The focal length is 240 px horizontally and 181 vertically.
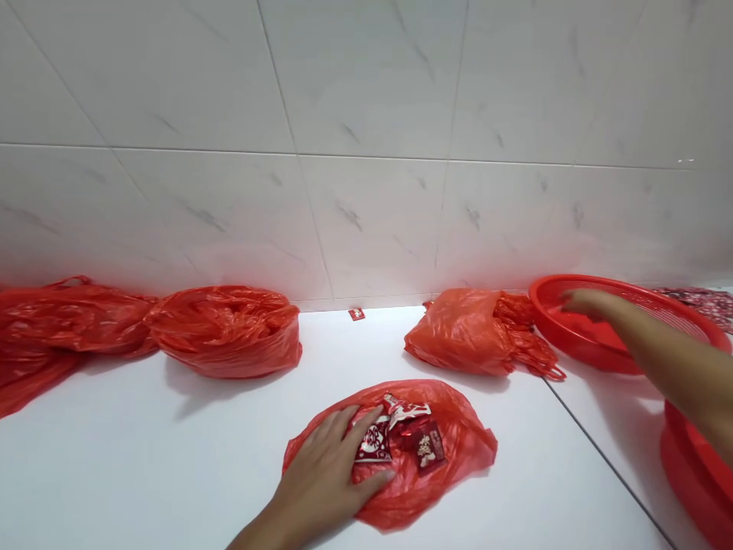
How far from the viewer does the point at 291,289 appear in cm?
63.6

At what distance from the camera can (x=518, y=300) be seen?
461 millimetres

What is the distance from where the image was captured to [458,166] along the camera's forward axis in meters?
0.411

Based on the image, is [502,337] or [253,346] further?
[253,346]

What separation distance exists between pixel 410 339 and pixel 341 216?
0.339 meters

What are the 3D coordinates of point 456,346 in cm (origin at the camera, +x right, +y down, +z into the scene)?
(14.9, 15.6, 37.5)

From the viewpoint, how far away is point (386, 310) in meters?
0.682

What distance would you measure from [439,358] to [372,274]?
294 millimetres

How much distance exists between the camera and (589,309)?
36.8 cm

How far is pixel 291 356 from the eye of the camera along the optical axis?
0.506 m

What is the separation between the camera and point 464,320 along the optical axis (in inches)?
15.60

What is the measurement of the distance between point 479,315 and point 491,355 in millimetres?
88

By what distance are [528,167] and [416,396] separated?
58.4 cm

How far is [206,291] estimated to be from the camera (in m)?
0.568

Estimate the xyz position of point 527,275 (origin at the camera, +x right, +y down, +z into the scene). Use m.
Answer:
(0.448, 0.004, 0.592)

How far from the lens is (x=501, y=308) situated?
456 millimetres

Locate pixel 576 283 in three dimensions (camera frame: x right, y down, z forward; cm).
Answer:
(54.9, 2.9, 53.0)

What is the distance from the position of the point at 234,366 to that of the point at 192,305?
243 mm

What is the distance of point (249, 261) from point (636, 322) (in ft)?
2.259
